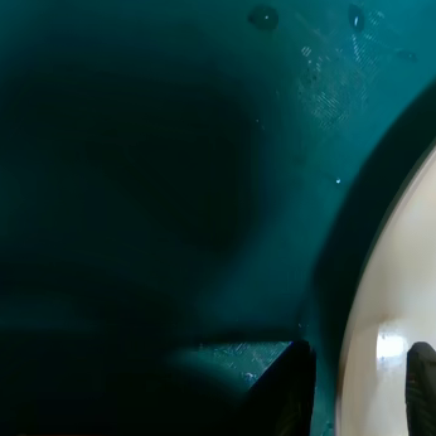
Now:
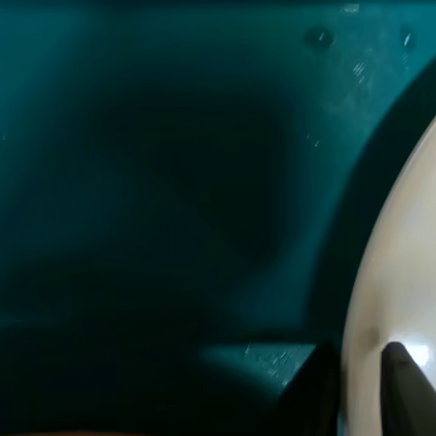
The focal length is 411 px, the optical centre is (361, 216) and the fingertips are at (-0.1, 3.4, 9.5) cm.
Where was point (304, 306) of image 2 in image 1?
[265, 305]
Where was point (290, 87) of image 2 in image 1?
[236, 69]
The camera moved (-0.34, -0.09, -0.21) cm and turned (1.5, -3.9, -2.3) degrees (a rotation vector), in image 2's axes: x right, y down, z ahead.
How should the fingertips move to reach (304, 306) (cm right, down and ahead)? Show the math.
Match in image 1: (265, 305)
Lens distortion: small
Corrected for the turn = (265, 305) rotated by (-1.5, 3.9, 2.3) degrees = (290, 312)
Parallax in x = 290 - 304 = -14 px
Pixels from centre = 290 - 361 = -71 px
Depth = (focal length × move right - pixels from centre × move ahead) / parallax = (411 × (-0.34) - (-71) × (-0.21)) / (-14) = (-139.74 - 14.91) / (-14) = -154.65 / (-14) = 11.0 cm
Right of the camera = (x - centre x) × depth / focal length = (304 - 361) × 11.0 / 411 = -1.5 cm
Down from the camera = (y - centre y) × depth / focal length = (306 - 216) × 11.0 / 411 = 2.4 cm
From the fingertips = (right, down, depth) - fingertips = (-1.5, 2.4, 11.0) - (-0.1, 3.4, 9.5) = (-1.4, -1.0, 1.5) cm
Between the fingers? no
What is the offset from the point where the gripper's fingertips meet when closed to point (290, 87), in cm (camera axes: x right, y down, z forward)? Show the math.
Match in image 1: (236, 69)
Lens distortion: small
Corrected for the turn = (236, 69) rotated by (-1.5, 3.9, 2.3) degrees = (273, 79)
Parallax in x = 273 - 290 = -17 px
Pixels from centre = 273 - 361 = -88 px
Depth = (focal length × move right - pixels from centre × move ahead) / parallax = (411 × (-0.34) - (-88) × (-0.21)) / (-17) = (-139.74 - 18.48) / (-17) = -158.22 / (-17) = 9.3 cm
Right of the camera = (x - centre x) × depth / focal length = (290 - 361) × 9.3 / 411 = -1.6 cm
Down from the camera = (y - centre y) × depth / focal length = (87 - 216) × 9.3 / 411 = -2.9 cm
From the fingertips = (right, down, depth) - fingertips = (-1.6, -2.9, 9.3) - (-0.1, 3.4, 9.5) = (-1.5, -6.3, -0.2) cm
Between the fingers? no
